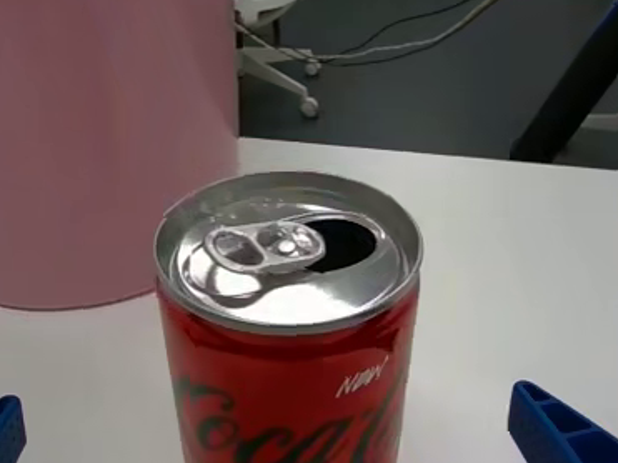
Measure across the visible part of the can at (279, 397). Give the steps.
True span ~ 4.7 cm
Endpoints: (174, 397), (403, 397)
Apparent span = 403 - 174 = 229 px
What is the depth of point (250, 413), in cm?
11.9
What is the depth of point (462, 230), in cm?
30.7
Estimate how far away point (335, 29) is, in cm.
326.7
